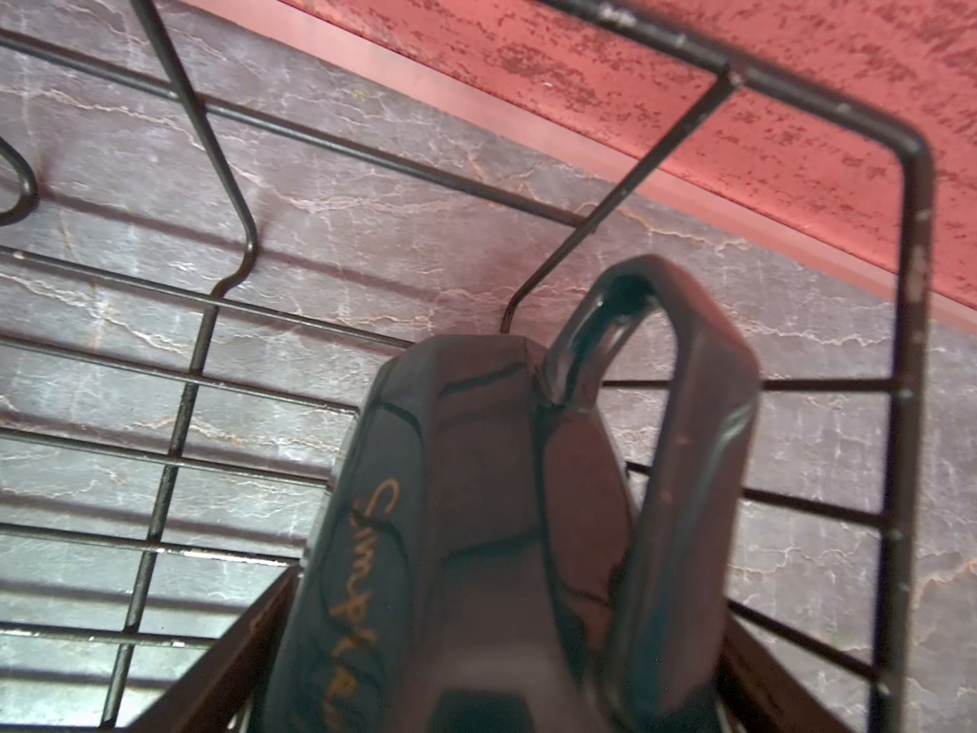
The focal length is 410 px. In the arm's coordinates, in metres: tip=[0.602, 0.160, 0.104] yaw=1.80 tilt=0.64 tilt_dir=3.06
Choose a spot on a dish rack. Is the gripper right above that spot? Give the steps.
Dish rack: pixel (874, 670)
Going straight down, the gripper lands at: (427, 512)
Offset right in the image ≈ 0.070 m
Offset up in the image ≈ -0.007 m
Image right, in the arm's axes = (cos(yaw), sin(yaw)) = (cos(1.80), sin(1.80)) = (-0.227, 0.974)
Image up, in the arm's axes = (-sin(yaw), cos(yaw)) = (-0.974, -0.227)
Move = offset right × image right + offset up × image up = 0.070 × (-0.227, 0.974) + (-0.007) × (-0.974, -0.227) = (-0.009, 0.070) m
Goal = tip + move = (0.602, 0.160) + (-0.009, 0.070) = (0.593, 0.230) m
Length of the move = √((-0.009)² + 0.070²) = 0.071 m
Lined up (within 0.02 m)? 0.071 ≥ 0.02, so no
